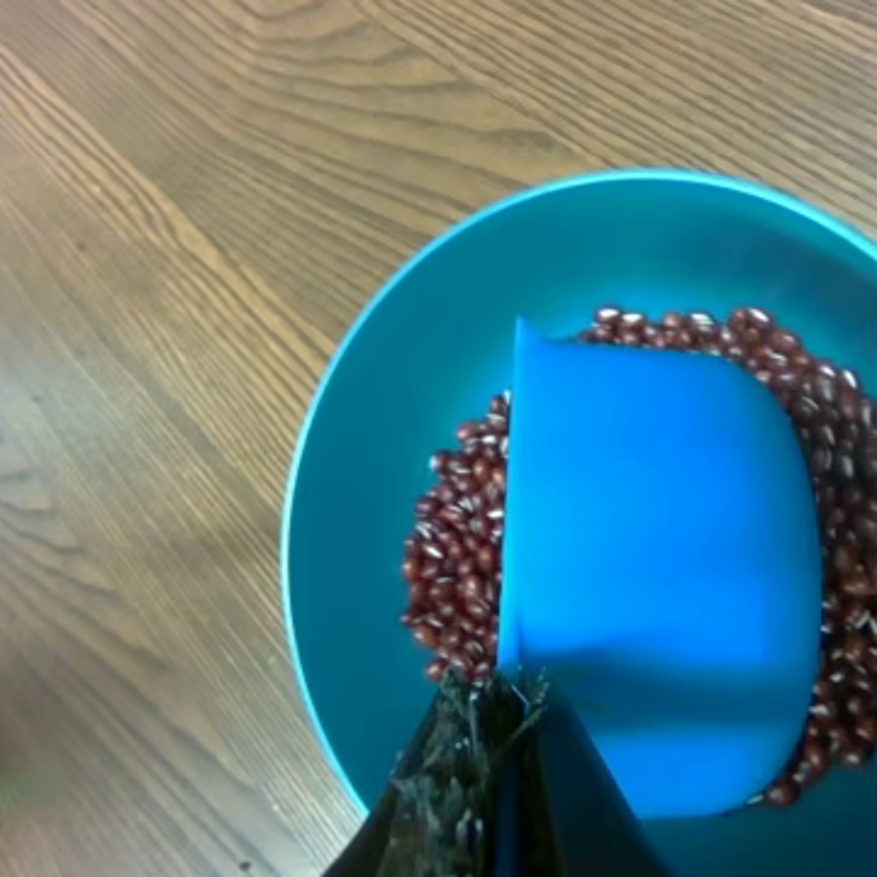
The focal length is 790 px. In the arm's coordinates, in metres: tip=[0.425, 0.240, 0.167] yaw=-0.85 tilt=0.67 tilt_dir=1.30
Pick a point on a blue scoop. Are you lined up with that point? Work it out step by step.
Blue scoop: pixel (661, 551)
Spot straight below the gripper: (740, 603)
Error right in the image ≈ 0.014 m, after correcting for the viewing angle (in raw pixels, the point is left of the landing spot)
Error up in the image ≈ 0.021 m
Image right, in the arm's axes = (cos(yaw), sin(yaw)) = (cos(-0.85), sin(-0.85)) = (0.660, -0.751)
Image up, in the arm's axes = (-sin(yaw), cos(yaw)) = (0.751, 0.660)
Move = error right · image right + error up · image up = 0.014 · (0.660, -0.751) + 0.021 · (0.751, 0.660) = (0.025, 0.003) m
Goal = tip + move = (0.425, 0.240) + (0.025, 0.003) = (0.450, 0.243) m
Distance to move = √(0.025² + 0.003²) = 0.025 m
Lined up (within 0.02 m)? 0.025 ≥ 0.02, so no
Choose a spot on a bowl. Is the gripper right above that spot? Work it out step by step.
Bowl: pixel (656, 242)
Spot straight below the gripper: (740, 603)
Error right in the image ≈ -0.005 m
Error up in the image ≈ 0.093 m
Image right, in the arm's axes = (cos(yaw), sin(yaw)) = (cos(-0.85), sin(-0.85)) = (0.660, -0.751)
Image up, in the arm's axes = (-sin(yaw), cos(yaw)) = (0.751, 0.660)
Move = error right · image right + error up · image up = -0.005 · (0.660, -0.751) + 0.093 · (0.751, 0.660) = (0.067, 0.065) m
Goal = tip + move = (0.425, 0.240) + (0.067, 0.065) = (0.492, 0.305) m
Distance to move = √(0.067² + 0.065²) = 0.093 m
Lined up (within 0.02 m)? 0.093 ≥ 0.02, so no
